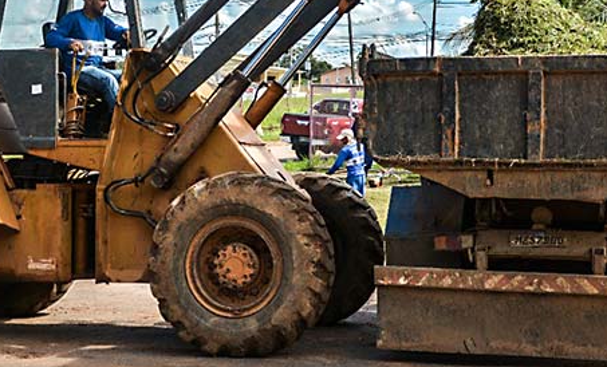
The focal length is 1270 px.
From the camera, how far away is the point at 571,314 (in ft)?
26.2

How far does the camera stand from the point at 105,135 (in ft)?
32.2

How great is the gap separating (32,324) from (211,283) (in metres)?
2.59

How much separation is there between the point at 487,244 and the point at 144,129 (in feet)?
9.17

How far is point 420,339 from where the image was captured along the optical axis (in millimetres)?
8261

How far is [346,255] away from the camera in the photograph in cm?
999

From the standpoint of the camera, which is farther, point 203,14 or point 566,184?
point 203,14

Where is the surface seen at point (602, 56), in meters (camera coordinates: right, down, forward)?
(1.82, -0.77, 7.73)

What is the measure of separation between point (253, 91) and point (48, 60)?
1.62 meters

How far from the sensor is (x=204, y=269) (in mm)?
8822

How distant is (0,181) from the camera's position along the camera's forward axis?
9.74 m

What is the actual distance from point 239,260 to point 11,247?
6.80ft

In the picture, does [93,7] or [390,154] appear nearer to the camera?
[390,154]

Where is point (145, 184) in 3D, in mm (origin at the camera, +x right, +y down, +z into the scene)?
(-1176, 4, 9479)

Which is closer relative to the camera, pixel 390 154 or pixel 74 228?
pixel 390 154

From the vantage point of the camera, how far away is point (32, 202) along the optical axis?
972 centimetres

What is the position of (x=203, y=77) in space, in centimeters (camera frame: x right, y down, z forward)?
(-75, -79, 942)

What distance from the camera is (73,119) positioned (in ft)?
32.1

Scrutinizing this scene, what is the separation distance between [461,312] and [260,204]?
5.04 ft

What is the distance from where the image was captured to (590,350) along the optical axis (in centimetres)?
795

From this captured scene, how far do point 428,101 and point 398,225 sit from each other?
1074 mm
